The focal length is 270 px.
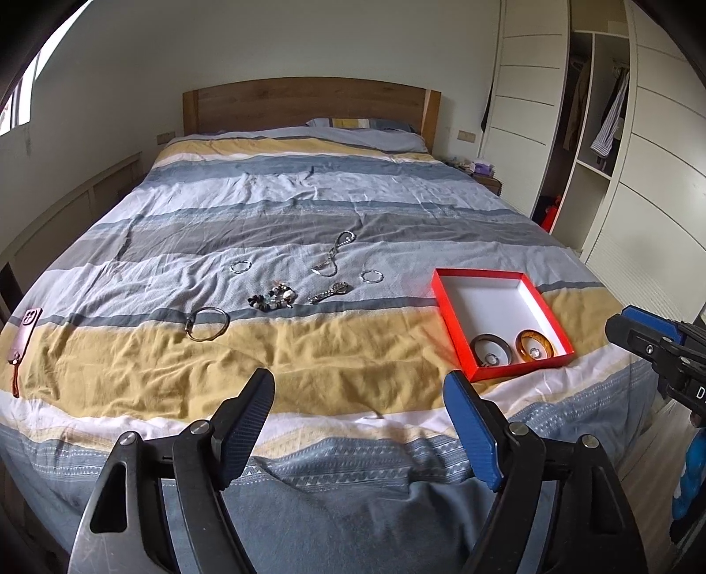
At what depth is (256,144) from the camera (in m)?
1.248

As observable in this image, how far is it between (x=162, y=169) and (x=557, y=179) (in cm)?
237.7

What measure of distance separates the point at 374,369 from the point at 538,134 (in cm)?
190.8

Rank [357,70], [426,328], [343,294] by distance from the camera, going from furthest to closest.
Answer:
[357,70]
[343,294]
[426,328]

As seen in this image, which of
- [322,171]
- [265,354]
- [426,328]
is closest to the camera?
[265,354]

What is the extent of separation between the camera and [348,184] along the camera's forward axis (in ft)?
2.912

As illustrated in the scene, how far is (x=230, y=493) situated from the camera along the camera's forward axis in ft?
0.508

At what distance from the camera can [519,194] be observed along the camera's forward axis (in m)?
1.591

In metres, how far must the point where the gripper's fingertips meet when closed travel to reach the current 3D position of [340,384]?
0.174

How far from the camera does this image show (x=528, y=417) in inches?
9.89

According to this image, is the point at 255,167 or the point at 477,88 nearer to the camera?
the point at 255,167

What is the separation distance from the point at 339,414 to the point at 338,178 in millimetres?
887

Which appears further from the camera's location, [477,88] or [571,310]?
[477,88]

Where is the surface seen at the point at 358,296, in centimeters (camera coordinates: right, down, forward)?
(0.0, -0.7, 43.4)

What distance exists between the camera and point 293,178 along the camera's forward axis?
0.910m

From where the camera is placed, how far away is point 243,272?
45.2 centimetres

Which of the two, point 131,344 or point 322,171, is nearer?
point 131,344

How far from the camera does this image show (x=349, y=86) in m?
1.428

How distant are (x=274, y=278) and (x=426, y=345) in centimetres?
27.0

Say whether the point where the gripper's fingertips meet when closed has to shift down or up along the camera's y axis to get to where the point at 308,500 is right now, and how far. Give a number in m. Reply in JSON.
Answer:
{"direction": "down", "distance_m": 0.114}

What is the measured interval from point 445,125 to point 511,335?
6.645 feet

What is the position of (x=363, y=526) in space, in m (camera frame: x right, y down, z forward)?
(0.003, 0.157, 0.142)

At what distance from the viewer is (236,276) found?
1.451 ft

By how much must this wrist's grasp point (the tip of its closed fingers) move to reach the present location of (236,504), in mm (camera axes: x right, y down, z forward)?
(-91, 117, 15)

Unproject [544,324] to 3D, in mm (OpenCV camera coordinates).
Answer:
(339, 42, 414)

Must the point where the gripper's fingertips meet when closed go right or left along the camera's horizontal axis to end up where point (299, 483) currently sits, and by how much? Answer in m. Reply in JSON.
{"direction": "left", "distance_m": 0.048}

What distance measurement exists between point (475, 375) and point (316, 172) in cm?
96.2
